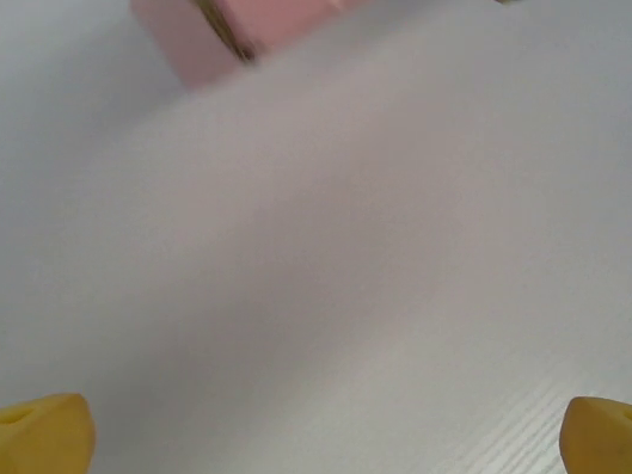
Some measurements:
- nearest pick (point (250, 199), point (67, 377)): point (67, 377)
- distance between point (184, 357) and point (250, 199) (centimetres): 8.6
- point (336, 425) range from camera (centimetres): 21.1
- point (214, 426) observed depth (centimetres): 20.8
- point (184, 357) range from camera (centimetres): 21.8
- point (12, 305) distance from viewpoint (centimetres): 21.8
